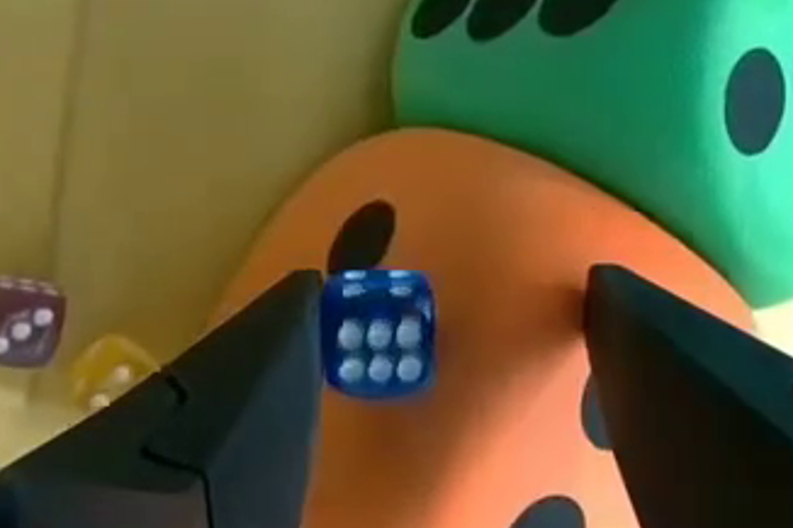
Operator: If the small red die @ (10,322) gets towed away from the middle of the image, which side goes last, left or right?
1) left
2) right
Robot: 2)
Operator: In pixel coordinates, is x of the small red die @ (10,322) minus x of the orange-red die @ (426,473) positive or negative?
1) positive
2) negative
Robot: 2)
Operator: If each object's y is its pixel distance from the top edge of the image, which is farther from zero, the orange-red die @ (426,473) or the small red die @ (10,322)?
1) the orange-red die
2) the small red die
Robot: 1)
